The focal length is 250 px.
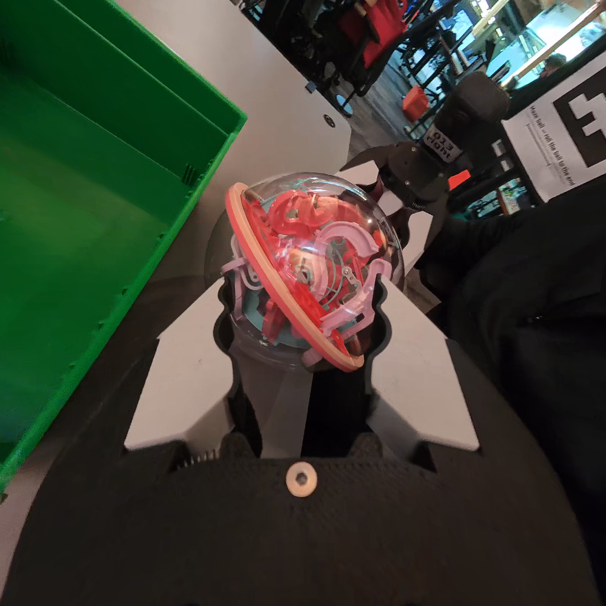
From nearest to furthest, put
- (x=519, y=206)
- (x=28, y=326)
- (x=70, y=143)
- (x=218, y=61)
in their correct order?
(x=28, y=326), (x=70, y=143), (x=218, y=61), (x=519, y=206)

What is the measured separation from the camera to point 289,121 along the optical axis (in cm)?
46.9

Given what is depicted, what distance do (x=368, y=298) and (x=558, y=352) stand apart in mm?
254

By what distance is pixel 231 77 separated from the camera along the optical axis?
40.9cm

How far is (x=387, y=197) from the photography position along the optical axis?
0.287 metres

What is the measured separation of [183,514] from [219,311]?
6.8cm

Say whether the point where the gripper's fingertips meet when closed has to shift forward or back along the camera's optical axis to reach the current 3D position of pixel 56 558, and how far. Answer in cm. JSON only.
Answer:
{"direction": "back", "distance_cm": 10.9}

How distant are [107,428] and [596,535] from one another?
36.0 cm

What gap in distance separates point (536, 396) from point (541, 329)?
0.074m

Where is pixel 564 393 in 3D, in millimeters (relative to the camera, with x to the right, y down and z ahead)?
(250, 86, 243)

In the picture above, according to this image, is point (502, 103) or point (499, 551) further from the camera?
point (502, 103)

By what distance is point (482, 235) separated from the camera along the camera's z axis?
17.00 inches

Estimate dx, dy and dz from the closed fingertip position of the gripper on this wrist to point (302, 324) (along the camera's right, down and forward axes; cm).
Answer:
(0.0, 2.6, -2.5)

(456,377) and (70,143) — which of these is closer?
(456,377)

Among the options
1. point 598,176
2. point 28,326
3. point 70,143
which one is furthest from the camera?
point 598,176

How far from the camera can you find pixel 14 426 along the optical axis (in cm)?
15.3

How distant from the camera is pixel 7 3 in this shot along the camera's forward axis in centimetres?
18.8

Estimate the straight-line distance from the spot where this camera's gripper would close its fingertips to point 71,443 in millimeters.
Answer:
117

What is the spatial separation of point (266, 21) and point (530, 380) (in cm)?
188.1

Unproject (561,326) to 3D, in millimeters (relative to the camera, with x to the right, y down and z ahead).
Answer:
(273, 25, 268)

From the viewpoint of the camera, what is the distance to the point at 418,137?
383.1 cm

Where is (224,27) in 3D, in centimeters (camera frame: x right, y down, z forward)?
(-13.9, -48.6, 44.9)

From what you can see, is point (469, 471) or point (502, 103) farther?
point (502, 103)

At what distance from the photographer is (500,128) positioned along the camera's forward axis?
575 mm

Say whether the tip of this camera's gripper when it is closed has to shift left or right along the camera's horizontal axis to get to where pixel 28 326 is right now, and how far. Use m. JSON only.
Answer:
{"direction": "left", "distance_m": 0.185}

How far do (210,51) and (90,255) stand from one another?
408mm

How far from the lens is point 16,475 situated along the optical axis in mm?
148
